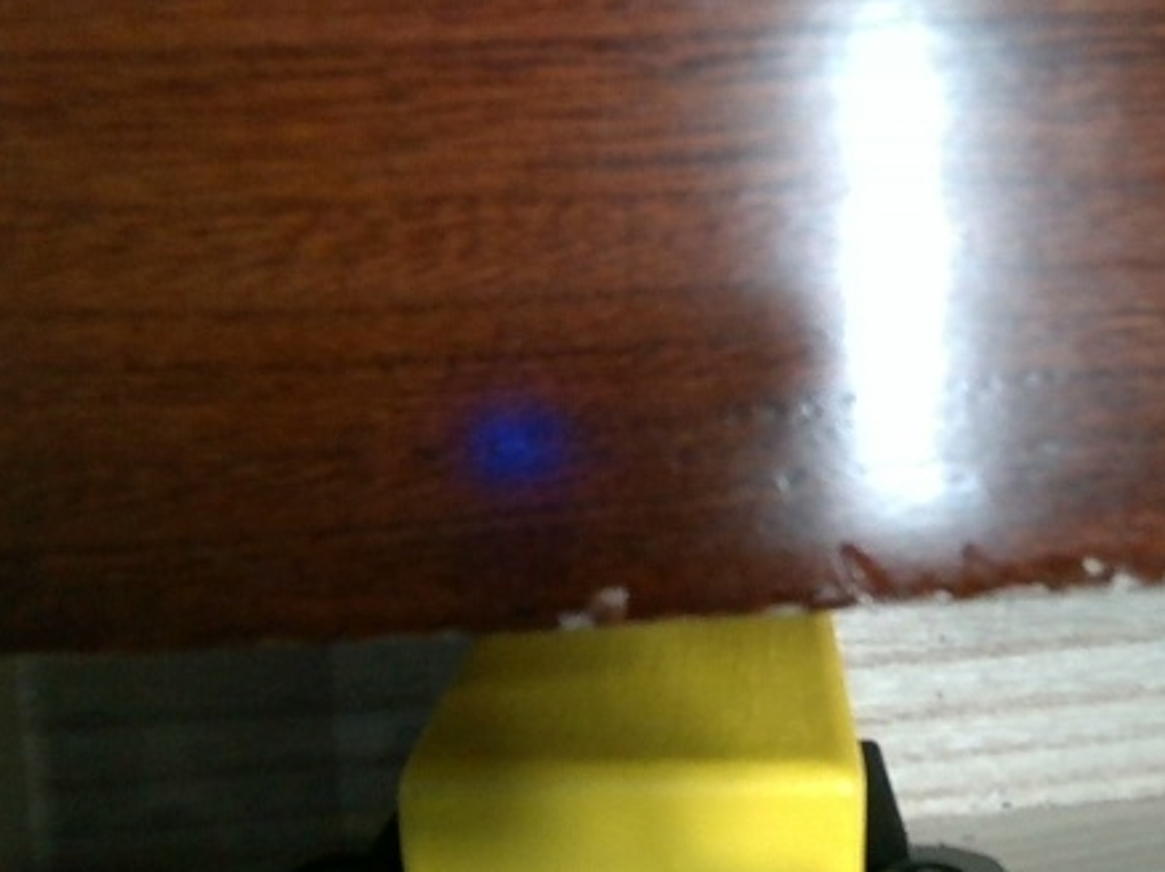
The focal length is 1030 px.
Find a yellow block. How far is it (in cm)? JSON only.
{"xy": [631, 804], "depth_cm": 11.3}
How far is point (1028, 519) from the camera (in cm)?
9.2
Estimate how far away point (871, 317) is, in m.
0.089
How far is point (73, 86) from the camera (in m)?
0.079
